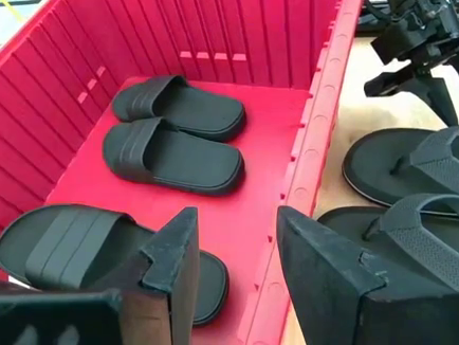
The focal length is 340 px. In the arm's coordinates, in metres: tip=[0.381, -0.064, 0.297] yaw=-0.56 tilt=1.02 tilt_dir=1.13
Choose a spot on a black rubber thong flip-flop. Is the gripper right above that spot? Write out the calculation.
Black rubber thong flip-flop: pixel (406, 161)
Where the gripper would land: (262, 306)
Gap right in the image: about 0.179 m
Gap up in the image: about 0.191 m
Image right, in the arm's axes = (cos(yaw), sin(yaw)) = (cos(-0.56), sin(-0.56)) = (0.847, -0.531)
Image up, in the arm's axes = (-sin(yaw), cos(yaw)) = (0.531, 0.847)
Move = gap right * image right + gap up * image up = 0.179 * (0.847, -0.531) + 0.191 * (0.531, 0.847) = (0.253, 0.067) m
Target = tip + move = (0.381, -0.064) + (0.253, 0.067) = (0.634, 0.003) m
Distance to move = sqrt(0.253^2 + 0.067^2) = 0.262 m
Lined up (within 0.02 m)? 0.262 >= 0.02, so no
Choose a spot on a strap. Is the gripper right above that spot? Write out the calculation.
Strap: pixel (66, 251)
Where the gripper would land: (262, 306)
Gap right in the image: about -0.198 m
Gap up in the image: about 0.086 m
Image right, in the arm's axes = (cos(yaw), sin(yaw)) = (cos(-0.56), sin(-0.56)) = (0.847, -0.531)
Image up, in the arm's axes = (-sin(yaw), cos(yaw)) = (0.531, 0.847)
Move = gap right * image right + gap up * image up = -0.198 * (0.847, -0.531) + 0.086 * (0.531, 0.847) = (-0.122, 0.178) m
Target = tip + move = (0.381, -0.064) + (-0.122, 0.178) = (0.259, 0.114) m
Distance to move = sqrt((-0.122)^2 + 0.178^2) = 0.216 m
Lined up (within 0.02 m)? 0.216 >= 0.02, so no
